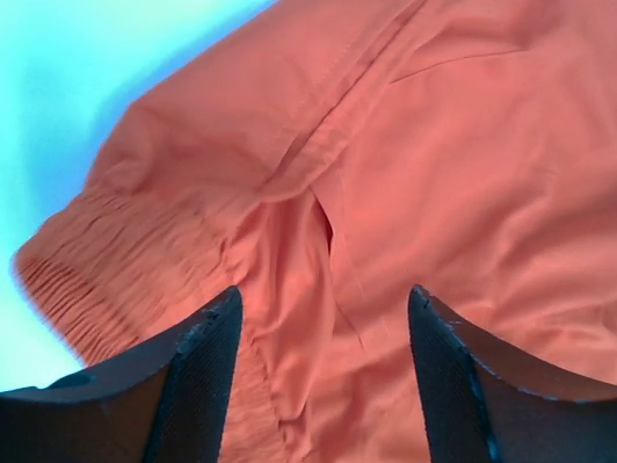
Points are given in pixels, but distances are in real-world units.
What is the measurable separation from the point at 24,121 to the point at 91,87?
0.03 meters

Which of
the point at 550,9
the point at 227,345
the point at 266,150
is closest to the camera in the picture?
the point at 227,345

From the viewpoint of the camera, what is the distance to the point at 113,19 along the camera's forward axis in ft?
0.67

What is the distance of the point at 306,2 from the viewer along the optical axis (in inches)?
8.73

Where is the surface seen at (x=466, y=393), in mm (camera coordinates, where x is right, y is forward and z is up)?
(29, 82, -30)

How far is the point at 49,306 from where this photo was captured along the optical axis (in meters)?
0.20

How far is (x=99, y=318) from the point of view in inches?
7.88

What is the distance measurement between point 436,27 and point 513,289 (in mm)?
187

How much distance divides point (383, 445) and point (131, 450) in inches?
10.35

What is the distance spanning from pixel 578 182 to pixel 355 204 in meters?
0.17

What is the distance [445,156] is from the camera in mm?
272

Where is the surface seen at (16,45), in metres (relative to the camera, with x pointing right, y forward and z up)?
(-0.124, 0.195, 0.079)

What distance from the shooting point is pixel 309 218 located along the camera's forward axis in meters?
0.25

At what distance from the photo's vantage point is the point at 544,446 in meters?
0.05

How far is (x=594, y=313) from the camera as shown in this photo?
0.34 meters

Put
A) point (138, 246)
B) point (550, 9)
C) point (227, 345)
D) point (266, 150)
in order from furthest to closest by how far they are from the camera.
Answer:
point (550, 9), point (266, 150), point (138, 246), point (227, 345)

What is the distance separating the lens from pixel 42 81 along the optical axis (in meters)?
0.20

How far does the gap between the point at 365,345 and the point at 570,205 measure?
18.0 centimetres

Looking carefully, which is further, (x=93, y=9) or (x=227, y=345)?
(x=93, y=9)

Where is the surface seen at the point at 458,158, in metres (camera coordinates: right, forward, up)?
(0.093, 0.276, 0.045)

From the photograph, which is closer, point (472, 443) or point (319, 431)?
point (472, 443)

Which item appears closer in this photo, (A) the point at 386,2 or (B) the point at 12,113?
(B) the point at 12,113

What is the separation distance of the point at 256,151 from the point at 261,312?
0.287 feet
